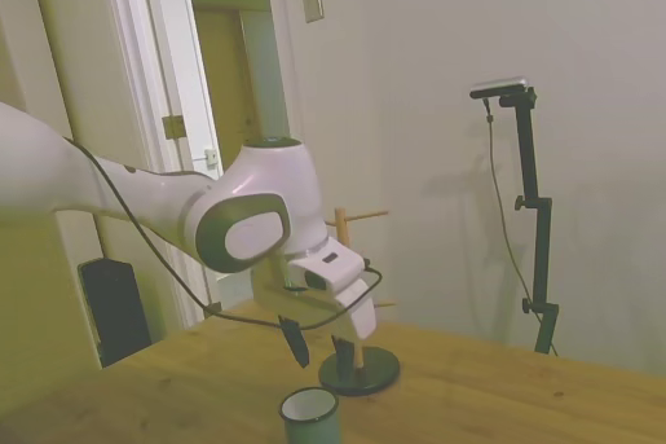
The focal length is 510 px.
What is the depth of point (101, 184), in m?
0.552
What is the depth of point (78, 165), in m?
0.506
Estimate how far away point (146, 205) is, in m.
0.599
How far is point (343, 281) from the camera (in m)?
0.602
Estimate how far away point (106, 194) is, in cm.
56.0
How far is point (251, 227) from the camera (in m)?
0.546
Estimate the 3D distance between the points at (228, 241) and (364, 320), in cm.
19.8
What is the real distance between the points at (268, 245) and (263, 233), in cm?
1.5
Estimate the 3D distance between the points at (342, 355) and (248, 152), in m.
0.296
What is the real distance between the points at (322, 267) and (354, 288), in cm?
4.8
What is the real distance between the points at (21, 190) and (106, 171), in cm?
15.1
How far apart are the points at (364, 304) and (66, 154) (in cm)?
35.8
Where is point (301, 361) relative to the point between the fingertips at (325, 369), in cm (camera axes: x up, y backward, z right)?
0.8, -1.3, -3.5
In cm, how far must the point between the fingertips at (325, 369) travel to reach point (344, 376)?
4.5
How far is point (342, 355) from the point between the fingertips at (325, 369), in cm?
7.3
